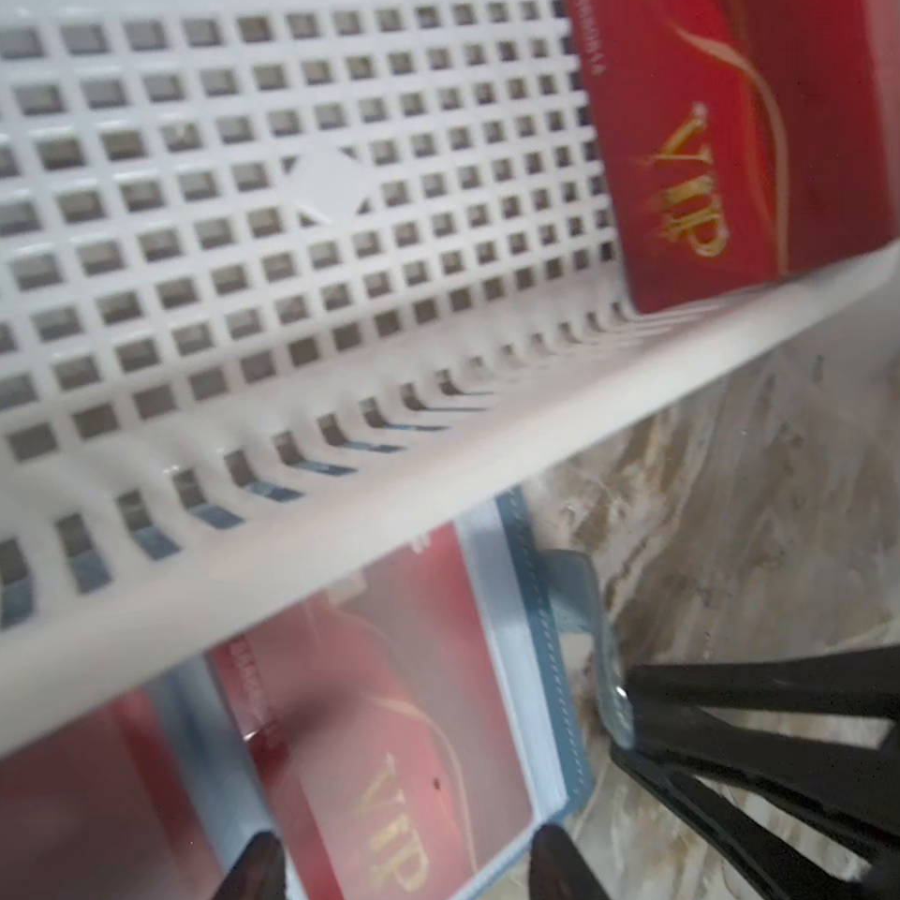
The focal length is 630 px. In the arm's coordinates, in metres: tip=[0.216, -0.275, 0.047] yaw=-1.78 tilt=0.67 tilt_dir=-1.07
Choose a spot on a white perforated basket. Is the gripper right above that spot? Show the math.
White perforated basket: at (72, 261)
Where the gripper would land: (320, 793)
Gap right in the image ~ -0.039 m
Gap up in the image ~ 0.087 m
Image right, in the arm's axes = (cos(yaw), sin(yaw)) = (cos(-1.78), sin(-1.78)) = (-0.208, -0.978)
Image up, in the arm's axes = (-sin(yaw), cos(yaw)) = (0.978, -0.208)
Move = gap right * image right + gap up * image up = -0.039 * (-0.208, -0.978) + 0.087 * (0.978, -0.208) = (0.093, 0.020) m
Target = tip + move = (0.216, -0.275) + (0.093, 0.020) = (0.309, -0.255) m
Length of the move = sqrt(0.093**2 + 0.020**2) = 0.095 m
Lined up (within 0.02 m)? 0.095 >= 0.02, so no
